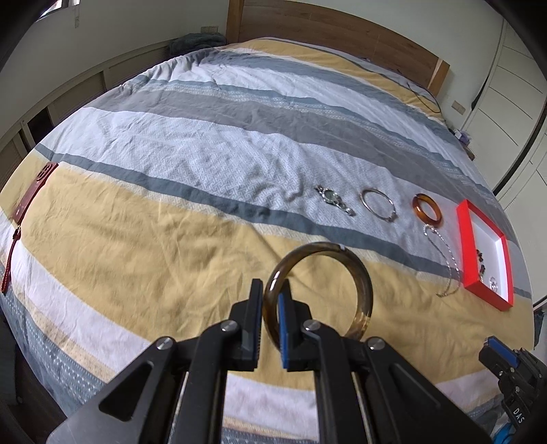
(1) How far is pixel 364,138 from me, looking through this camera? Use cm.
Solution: 41.0 cm
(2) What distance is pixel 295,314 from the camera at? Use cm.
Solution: 8.8 cm
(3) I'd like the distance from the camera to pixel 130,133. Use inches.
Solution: 12.3 in
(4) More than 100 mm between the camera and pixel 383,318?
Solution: yes
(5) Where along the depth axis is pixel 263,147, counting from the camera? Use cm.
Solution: 33.2 cm
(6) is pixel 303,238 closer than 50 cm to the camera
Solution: yes
